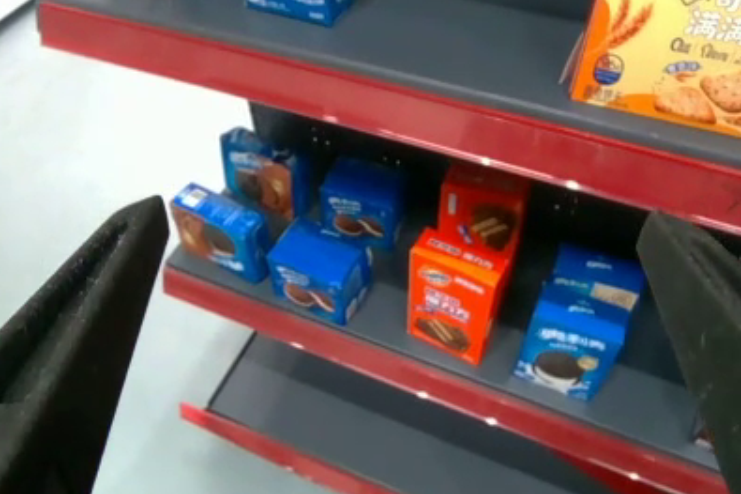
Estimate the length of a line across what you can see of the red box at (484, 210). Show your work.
True span ≈ 10.2 cm
Edges: (441, 199), (522, 220)
Span in the image = √((522 - 441)² + (220 - 199)²) = 84 px
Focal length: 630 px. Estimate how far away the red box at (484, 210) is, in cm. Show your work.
Depth = focal length · true span / span in the image = 630 · 10.2 / 84 = 76.5 cm
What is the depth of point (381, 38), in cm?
52.2
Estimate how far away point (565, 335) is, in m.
0.688
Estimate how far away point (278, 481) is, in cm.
118.4
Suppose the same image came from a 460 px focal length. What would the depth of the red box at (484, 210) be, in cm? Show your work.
Depth = focal length · true span / span in the image = 460 · 10.2 / 84 = 55.9 cm
